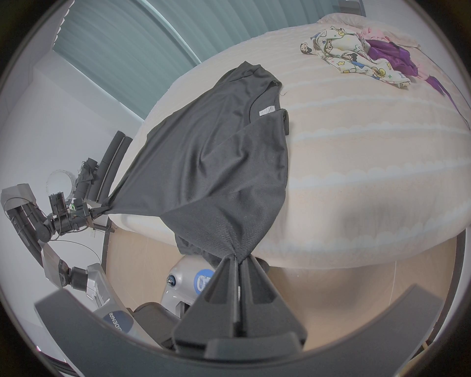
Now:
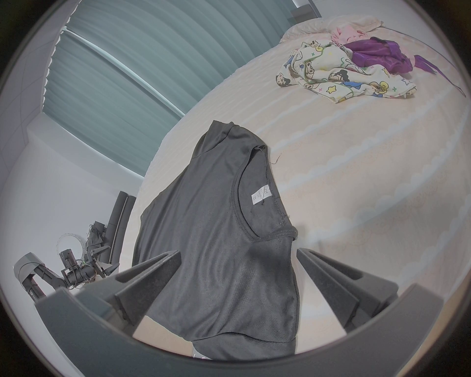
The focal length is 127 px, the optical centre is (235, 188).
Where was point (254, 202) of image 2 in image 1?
[260, 115]
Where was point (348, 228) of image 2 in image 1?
[327, 133]
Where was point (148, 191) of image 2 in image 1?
[153, 123]
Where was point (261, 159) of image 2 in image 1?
[274, 91]
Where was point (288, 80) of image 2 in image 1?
[310, 49]
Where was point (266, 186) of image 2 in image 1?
[272, 106]
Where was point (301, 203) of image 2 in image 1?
[296, 117]
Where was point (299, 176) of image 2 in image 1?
[299, 104]
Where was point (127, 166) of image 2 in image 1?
[129, 105]
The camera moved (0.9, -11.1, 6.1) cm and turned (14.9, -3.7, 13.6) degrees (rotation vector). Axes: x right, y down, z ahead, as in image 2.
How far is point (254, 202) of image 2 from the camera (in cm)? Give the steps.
Same point in image 1: (260, 115)
Lens distortion: too large to triangulate
Depth ≈ 18.9 cm
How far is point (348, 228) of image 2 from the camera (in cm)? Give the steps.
Same point in image 1: (327, 133)
Lens distortion: too large to triangulate
Depth ≈ 10.2 cm
